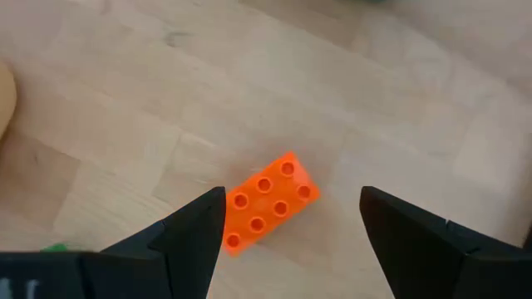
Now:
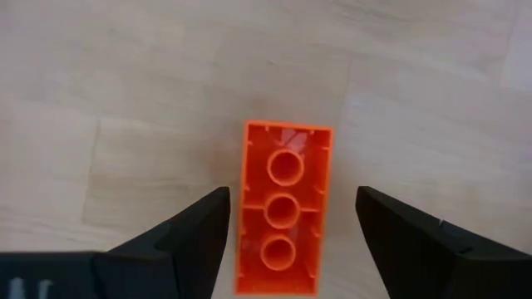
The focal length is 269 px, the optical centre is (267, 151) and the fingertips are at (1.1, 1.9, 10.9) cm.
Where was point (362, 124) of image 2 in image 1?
[349, 174]
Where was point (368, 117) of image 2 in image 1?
[354, 171]
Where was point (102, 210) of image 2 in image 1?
[166, 190]
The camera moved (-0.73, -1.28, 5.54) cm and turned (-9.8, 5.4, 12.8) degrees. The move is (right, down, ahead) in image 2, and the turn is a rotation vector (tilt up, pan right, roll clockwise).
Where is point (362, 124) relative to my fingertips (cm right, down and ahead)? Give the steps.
Match in image 1: (349, 174)
Lens distortion: small
With the camera's turn undone = (349, 174) rotated by (9.8, -5.4, -12.8) degrees = (320, 113)
Disparity in x = 320 - 362 = -42 px
Pixels from centre = 320 - 267 = 53 px
Depth = (focal length * move right - pixels from centre * move ahead) / disparity = (269 * (-0.73) - 53 * 5.54) / (-42) = (-196.37 - 293.62) / (-42) = -489.99 / (-42) = 11.7 cm
Right of the camera = (x - centre x) * depth / focal length = (362 - 267) * 11.7 / 269 = 4.1 cm
Down from the camera = (y - centre y) * depth / focal length = (124 - 151) * 11.7 / 269 = -1.2 cm
From the fingertips = (right, down, depth) - fingertips = (4.1, -1.2, 11.7) - (1.1, 1.9, 10.9) = (3.0, -3.1, 0.8) cm
If I closed now, would that point be between the fingertips? no
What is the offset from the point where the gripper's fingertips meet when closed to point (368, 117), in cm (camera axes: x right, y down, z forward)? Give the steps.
Match in image 1: (354, 171)
Lens distortion: small
With the camera's turn undone = (354, 171) rotated by (9.8, -5.4, -12.8) degrees = (325, 109)
Disparity in x = 325 - 368 = -43 px
Pixels from centre = 325 - 267 = 58 px
Depth = (focal length * move right - pixels from centre * move ahead) / disparity = (269 * (-0.73) - 58 * 5.54) / (-43) = (-196.37 - 321.32) / (-43) = -517.69 / (-43) = 12.0 cm
Right of the camera = (x - centre x) * depth / focal length = (368 - 267) * 12.0 / 269 = 4.5 cm
Down from the camera = (y - centre y) * depth / focal length = (117 - 151) * 12.0 / 269 = -1.5 cm
From the fingertips = (right, down, depth) - fingertips = (4.5, -1.5, 12.0) - (1.1, 1.9, 10.9) = (3.4, -3.4, 1.1) cm
If I closed now, would that point be between the fingertips? no
